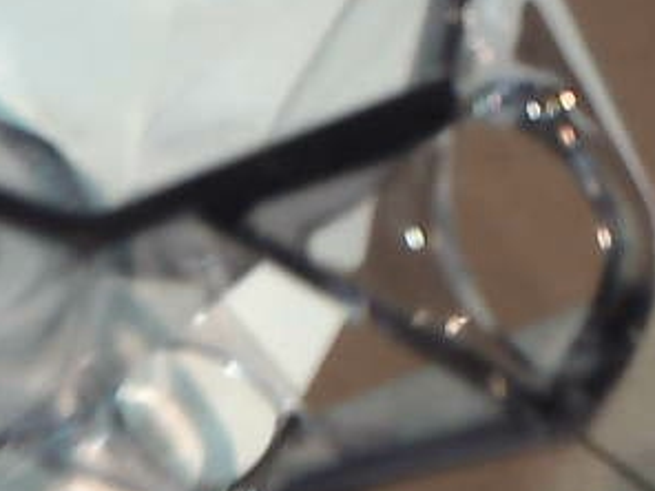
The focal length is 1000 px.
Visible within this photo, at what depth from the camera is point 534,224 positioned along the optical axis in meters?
1.17

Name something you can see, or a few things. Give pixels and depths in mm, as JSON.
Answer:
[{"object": "cup", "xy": [49, 162], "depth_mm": 170}]

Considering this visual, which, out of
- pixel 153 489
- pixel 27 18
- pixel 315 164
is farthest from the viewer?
pixel 27 18

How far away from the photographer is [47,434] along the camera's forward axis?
0.498 feet

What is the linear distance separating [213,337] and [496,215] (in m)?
1.00

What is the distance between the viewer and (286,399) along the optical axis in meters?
0.17

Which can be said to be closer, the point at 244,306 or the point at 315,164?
the point at 315,164

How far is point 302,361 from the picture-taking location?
0.576ft

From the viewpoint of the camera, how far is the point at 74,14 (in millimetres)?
183

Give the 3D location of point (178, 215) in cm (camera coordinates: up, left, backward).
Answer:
(0.2, 0.9, -6.1)

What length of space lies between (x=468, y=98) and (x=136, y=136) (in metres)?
0.11

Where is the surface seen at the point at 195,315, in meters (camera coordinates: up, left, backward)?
(-0.012, 0.022, -0.168)

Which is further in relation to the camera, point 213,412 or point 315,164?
point 213,412

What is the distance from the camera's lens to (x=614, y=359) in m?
0.09

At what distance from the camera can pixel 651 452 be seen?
109.7cm

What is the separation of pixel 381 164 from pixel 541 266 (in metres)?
1.10

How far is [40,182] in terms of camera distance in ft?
0.55
